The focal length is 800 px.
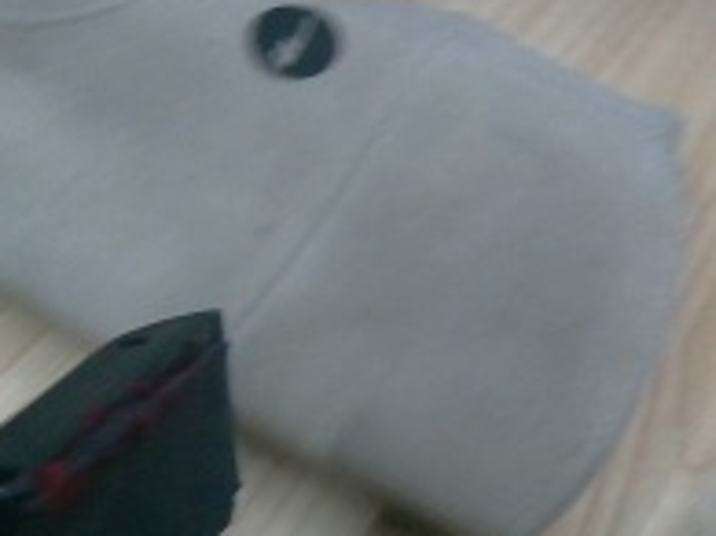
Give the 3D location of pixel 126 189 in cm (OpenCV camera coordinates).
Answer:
(-3.7, -1.3, 14.2)

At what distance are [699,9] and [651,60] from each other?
0.080 feet

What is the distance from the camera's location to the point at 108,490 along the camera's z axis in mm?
70

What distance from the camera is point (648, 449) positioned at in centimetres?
12.4

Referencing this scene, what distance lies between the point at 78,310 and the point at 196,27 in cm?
5.5

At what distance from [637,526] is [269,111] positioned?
0.093m

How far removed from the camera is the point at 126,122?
150 mm

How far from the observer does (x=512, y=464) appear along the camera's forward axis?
0.117 m

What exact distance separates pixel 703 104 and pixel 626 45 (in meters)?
0.025

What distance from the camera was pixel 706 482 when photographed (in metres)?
0.120

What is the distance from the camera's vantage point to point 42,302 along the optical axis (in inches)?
5.67

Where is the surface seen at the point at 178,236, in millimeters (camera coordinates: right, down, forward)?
(-27, -5, 130)

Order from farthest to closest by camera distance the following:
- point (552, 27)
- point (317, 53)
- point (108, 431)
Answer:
point (552, 27) → point (317, 53) → point (108, 431)

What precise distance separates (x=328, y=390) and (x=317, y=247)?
2.3 cm

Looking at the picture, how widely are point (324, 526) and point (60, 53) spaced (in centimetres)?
9.7

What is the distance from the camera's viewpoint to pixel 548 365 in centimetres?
12.1

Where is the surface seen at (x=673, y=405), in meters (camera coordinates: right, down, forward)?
(0.054, 0.023, 0.129)

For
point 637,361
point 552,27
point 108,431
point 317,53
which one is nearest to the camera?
point 108,431

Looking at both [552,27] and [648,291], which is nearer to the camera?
[648,291]

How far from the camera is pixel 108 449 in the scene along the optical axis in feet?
0.228

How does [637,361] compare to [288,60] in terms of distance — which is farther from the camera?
[288,60]

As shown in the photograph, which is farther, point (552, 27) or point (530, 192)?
point (552, 27)

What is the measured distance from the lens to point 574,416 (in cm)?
11.8
